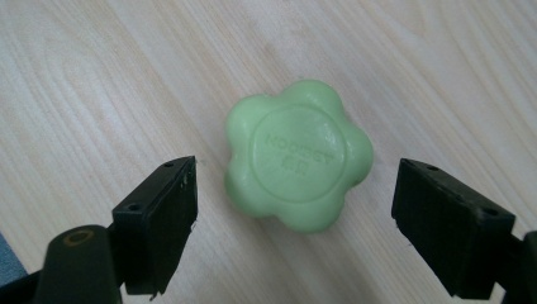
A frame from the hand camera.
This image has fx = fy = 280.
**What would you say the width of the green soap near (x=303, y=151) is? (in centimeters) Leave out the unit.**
5.7

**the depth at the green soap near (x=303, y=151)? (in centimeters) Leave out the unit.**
10.8

